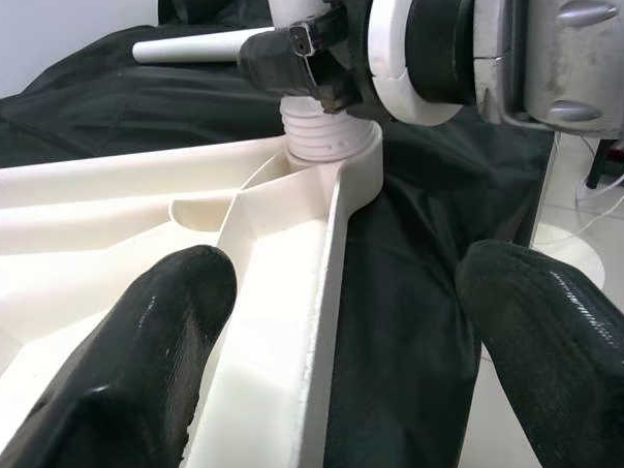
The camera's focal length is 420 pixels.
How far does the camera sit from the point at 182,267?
82 mm
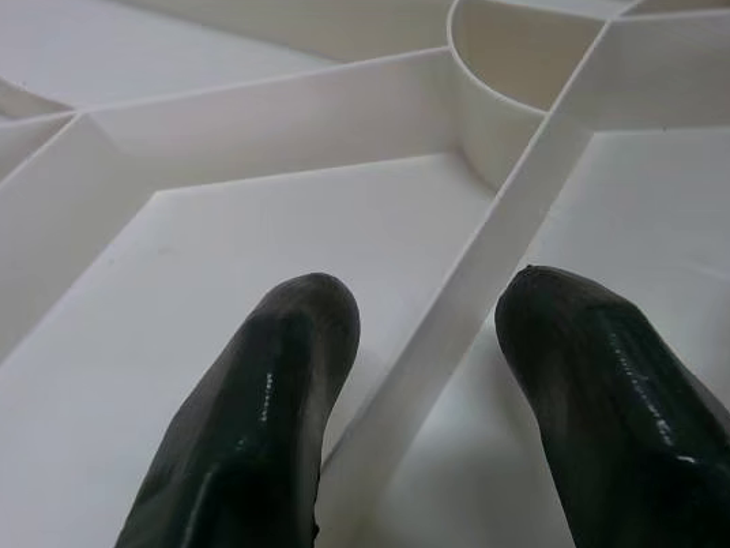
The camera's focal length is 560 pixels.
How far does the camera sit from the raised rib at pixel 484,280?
116 mm
